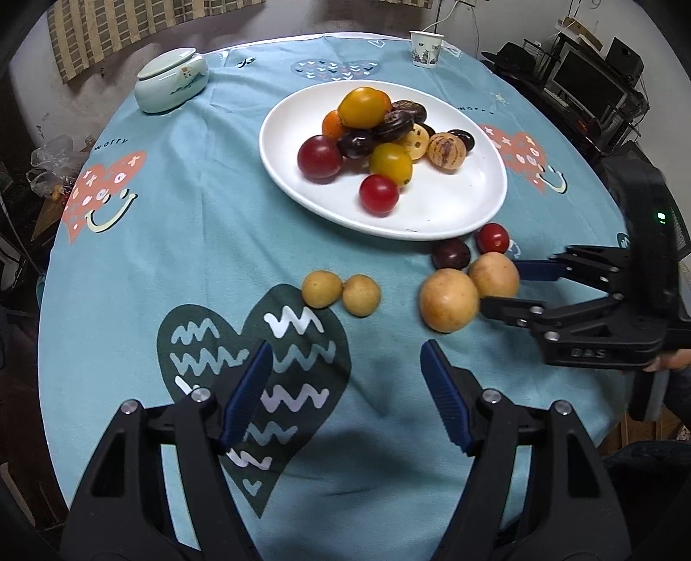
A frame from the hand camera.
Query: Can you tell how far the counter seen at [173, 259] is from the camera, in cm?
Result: 18.7 cm
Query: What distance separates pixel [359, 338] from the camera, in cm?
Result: 17.6 cm
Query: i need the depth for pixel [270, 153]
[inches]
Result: 8.3 in
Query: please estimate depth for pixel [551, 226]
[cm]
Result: 24.8 cm
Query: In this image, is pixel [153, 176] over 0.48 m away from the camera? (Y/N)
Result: N
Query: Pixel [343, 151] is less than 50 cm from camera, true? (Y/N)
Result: Y
